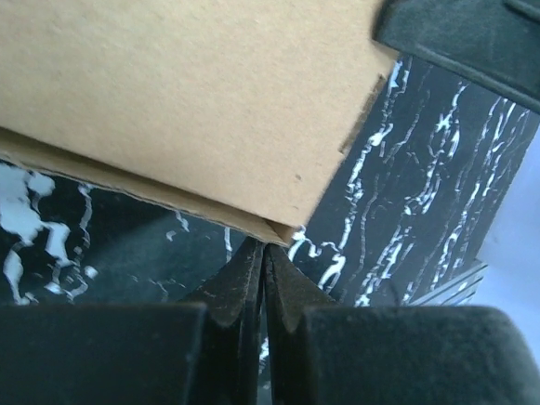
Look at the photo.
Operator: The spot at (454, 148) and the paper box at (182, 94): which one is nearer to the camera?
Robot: That would be the paper box at (182, 94).
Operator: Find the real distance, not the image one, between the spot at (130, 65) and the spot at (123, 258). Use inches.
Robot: Close to 4 inches.
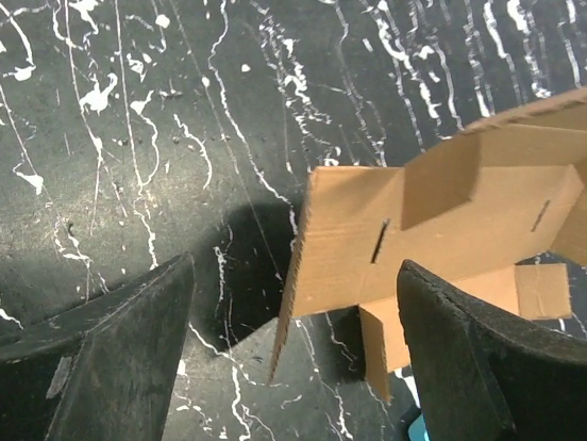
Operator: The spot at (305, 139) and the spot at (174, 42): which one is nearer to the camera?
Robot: That would be the spot at (174, 42).
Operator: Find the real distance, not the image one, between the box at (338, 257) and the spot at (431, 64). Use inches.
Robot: Close to 8 inches.
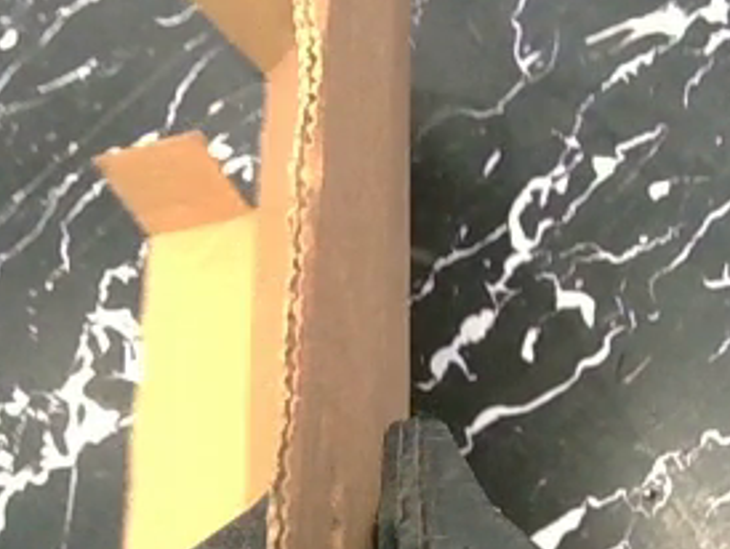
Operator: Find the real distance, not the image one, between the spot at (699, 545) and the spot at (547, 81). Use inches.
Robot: Close to 7 inches.
